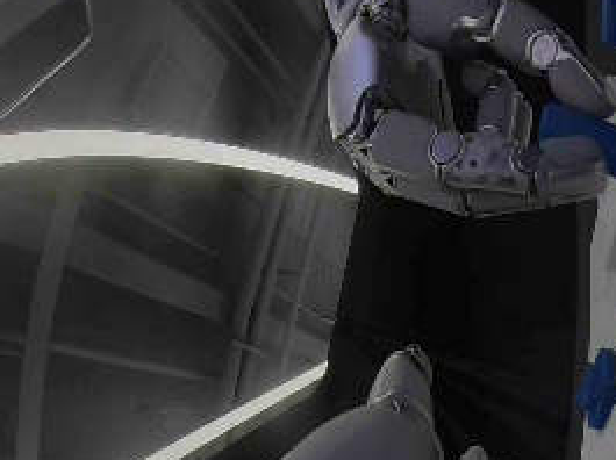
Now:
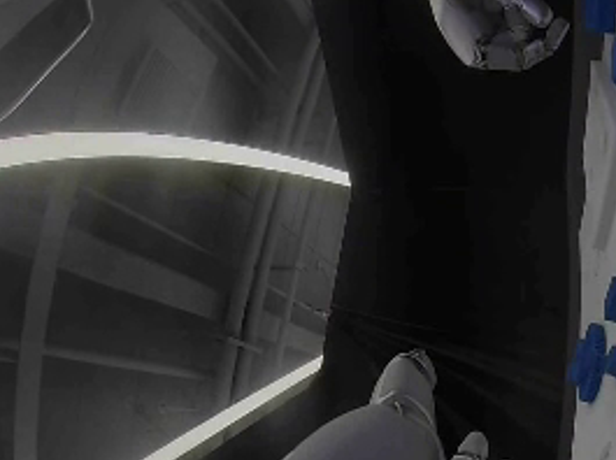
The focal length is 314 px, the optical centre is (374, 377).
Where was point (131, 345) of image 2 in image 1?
[136, 344]
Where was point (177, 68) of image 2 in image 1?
[189, 70]
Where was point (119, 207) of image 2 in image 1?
[128, 207]
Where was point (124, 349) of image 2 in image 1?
[129, 348]
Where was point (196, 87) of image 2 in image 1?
[207, 89]
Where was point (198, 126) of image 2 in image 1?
[208, 129]
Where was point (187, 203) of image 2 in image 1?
[195, 205]
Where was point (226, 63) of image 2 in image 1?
[237, 67]
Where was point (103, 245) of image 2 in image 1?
[111, 243]
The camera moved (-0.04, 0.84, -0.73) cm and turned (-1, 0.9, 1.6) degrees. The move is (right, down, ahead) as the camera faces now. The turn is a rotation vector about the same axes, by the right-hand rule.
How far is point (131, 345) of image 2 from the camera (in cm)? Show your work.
In image 1: (136, 344)
Lens distortion: too large to triangulate
Estimated depth: about 182.7 cm
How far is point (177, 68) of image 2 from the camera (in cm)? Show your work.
In image 1: (189, 70)
Lens distortion: too large to triangulate
Estimated depth: about 162.5 cm
